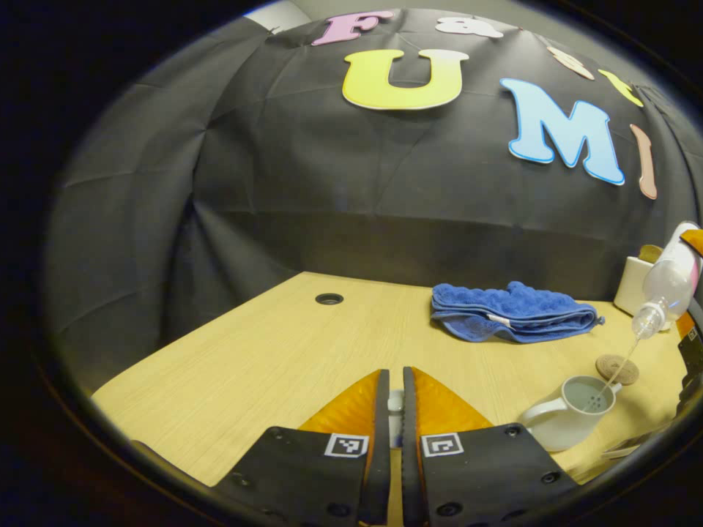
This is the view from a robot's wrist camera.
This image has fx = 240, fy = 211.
Straight-line distance, the point at 445,365 to the point at 326,331, in metres? Answer in a sentence.
It comes to 0.187 meters.
Between the point at 255,410 and the point at 308,398, which is further from where the shot was taken? Answer in a sentence.
The point at 308,398 is more distant.
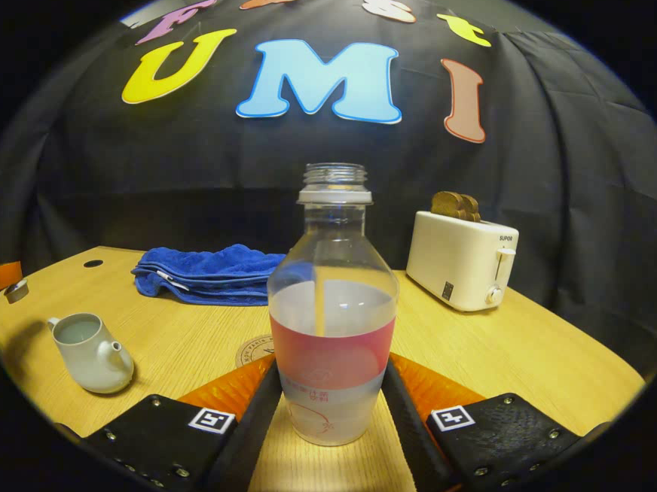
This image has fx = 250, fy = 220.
Straight-line distance, the point at 334,330 to the point at 296,95, in metres? Answer in a sentence.
It comes to 0.533 meters.
Between the point at 296,95 and the point at 371,362, which is further from where the shot was taken? Answer in a sentence.
The point at 296,95 is more distant.
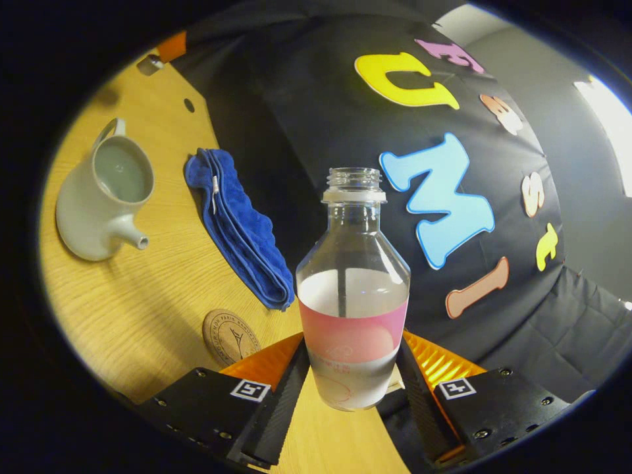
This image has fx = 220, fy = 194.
Straight-line distance, the point at 338,164 to the point at 425,219, in metres? Answer in a sentence.
It comes to 0.270 meters.
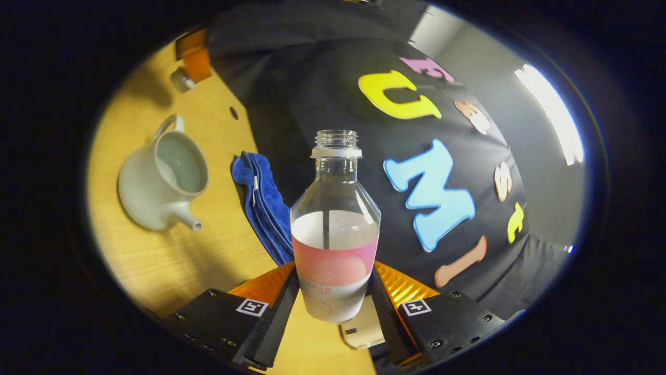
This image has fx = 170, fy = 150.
Straight-line distance, the point at 286,128 to the point at 210,200, in metres? Answer in a sentence.
It comes to 0.391 meters.
